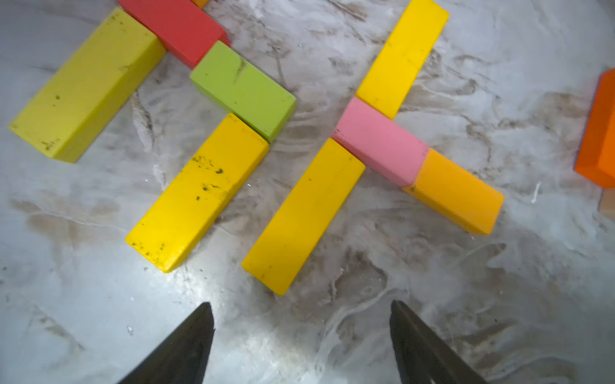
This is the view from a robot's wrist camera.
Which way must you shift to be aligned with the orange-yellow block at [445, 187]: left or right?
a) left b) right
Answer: b
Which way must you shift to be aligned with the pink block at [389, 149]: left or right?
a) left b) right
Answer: b
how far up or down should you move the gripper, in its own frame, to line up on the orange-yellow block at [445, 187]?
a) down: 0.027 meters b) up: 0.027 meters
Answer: b
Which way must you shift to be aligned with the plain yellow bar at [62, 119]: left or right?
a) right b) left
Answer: b
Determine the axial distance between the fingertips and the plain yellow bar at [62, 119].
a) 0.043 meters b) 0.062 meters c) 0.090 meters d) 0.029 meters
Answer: b
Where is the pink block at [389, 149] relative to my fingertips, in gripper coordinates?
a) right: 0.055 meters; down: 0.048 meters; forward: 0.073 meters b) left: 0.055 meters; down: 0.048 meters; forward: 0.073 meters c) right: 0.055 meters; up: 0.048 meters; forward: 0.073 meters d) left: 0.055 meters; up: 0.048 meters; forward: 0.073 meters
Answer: c
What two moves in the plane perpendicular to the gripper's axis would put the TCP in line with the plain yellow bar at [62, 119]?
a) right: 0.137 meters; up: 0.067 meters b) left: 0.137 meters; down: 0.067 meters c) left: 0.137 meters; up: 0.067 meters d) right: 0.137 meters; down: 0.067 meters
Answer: c
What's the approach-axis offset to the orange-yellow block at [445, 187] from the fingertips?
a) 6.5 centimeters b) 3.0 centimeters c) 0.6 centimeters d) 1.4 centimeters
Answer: a
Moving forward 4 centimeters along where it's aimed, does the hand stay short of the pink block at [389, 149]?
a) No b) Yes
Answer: b
